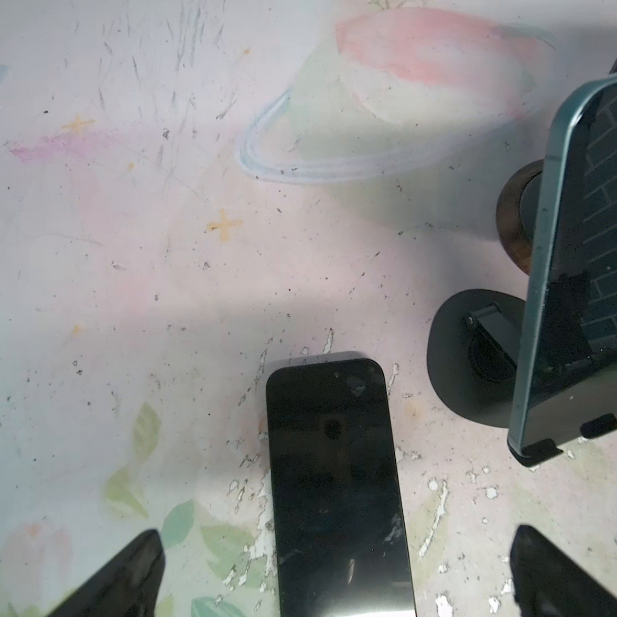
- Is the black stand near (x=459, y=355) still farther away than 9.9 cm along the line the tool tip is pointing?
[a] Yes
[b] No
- a
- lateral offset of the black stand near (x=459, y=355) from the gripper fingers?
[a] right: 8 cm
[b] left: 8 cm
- a
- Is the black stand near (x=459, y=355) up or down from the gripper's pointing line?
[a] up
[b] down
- b
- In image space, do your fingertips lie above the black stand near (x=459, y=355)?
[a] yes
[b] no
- b
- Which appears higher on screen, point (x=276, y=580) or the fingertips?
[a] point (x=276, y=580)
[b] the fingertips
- b
